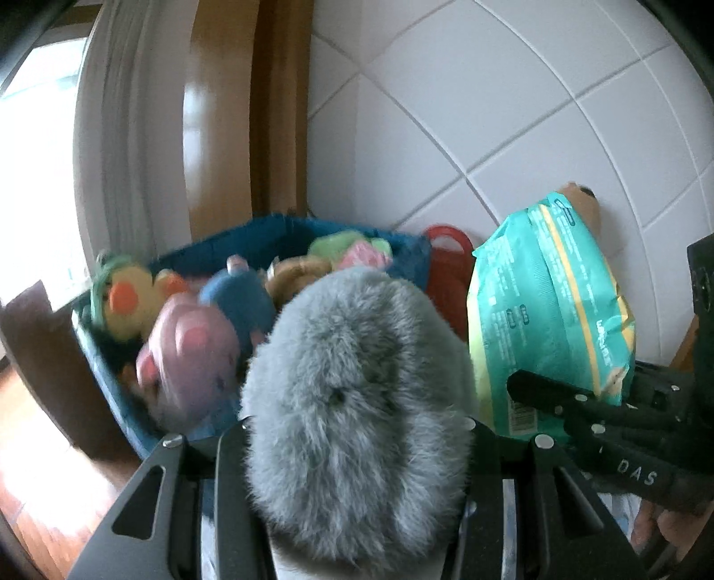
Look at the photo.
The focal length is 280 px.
**Question:** Between the white tiled wall located at (x=490, y=89) and the fluffy grey soft toy located at (x=357, y=402), what's closest to the camera?
**Answer:** Of the two, the white tiled wall located at (x=490, y=89) and the fluffy grey soft toy located at (x=357, y=402), the one nearest the camera is the fluffy grey soft toy.

**Question:** I want to know how far the red toy bag located at (x=446, y=254) is from the camera.
**Answer:** From the lens, the red toy bag located at (x=446, y=254) is about 632 millimetres away.

**Question:** I want to know how far pixel (x=427, y=180) is from the camera.
**Answer:** The z-distance from the camera to pixel (x=427, y=180) is 649 millimetres.

